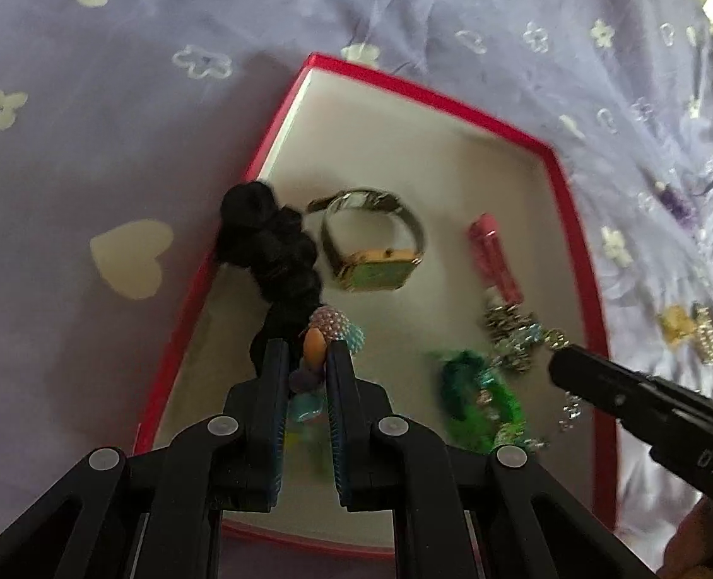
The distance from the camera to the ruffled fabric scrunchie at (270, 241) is 144 mm.
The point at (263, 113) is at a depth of 214 mm.
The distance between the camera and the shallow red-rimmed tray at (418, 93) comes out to 265 mm.
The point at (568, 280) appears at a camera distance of 233 mm.
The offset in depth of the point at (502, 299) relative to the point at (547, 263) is -37 mm.
